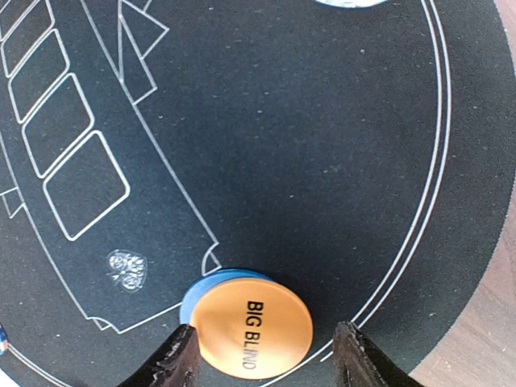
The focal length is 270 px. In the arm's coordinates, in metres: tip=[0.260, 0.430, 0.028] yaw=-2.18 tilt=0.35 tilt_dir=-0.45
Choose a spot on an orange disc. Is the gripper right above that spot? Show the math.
Orange disc: pixel (255, 328)
Where the gripper would land: (266, 338)
Error right in the picture ≈ -0.004 m
Error up in the picture ≈ 0.004 m
Picture right, in the arm's axes = (cos(yaw), sin(yaw)) = (cos(-2.18), sin(-2.18)) = (-0.572, -0.820)
Picture up, in the arm's axes = (-sin(yaw), cos(yaw)) = (0.820, -0.572)
Move = error right * picture right + error up * picture up = -0.004 * (-0.572, -0.820) + 0.004 * (0.820, -0.572) = (0.006, 0.001) m
New position = tip + move = (0.260, 0.430) + (0.006, 0.001) = (0.266, 0.431) m
Distance to move = sqrt(0.006^2 + 0.001^2) = 0.006 m
Lined up (within 0.02 m)? 0.006 < 0.02, so yes
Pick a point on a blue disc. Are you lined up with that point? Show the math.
Blue disc: pixel (203, 285)
Where the gripper would land: (266, 338)
Error right in the picture ≈ -0.024 m
Error up in the picture ≈ 0.019 m
Picture right, in the arm's axes = (cos(yaw), sin(yaw)) = (cos(-2.18), sin(-2.18)) = (-0.572, -0.820)
Picture up, in the arm's axes = (-sin(yaw), cos(yaw)) = (0.820, -0.572)
Move = error right * picture right + error up * picture up = -0.024 * (-0.572, -0.820) + 0.019 * (0.820, -0.572) = (0.029, 0.009) m
New position = tip + move = (0.260, 0.430) + (0.029, 0.009) = (0.289, 0.439) m
Distance to move = sqrt(0.029^2 + 0.009^2) = 0.030 m
Lined up (within 0.02 m)? 0.030 >= 0.02, so no
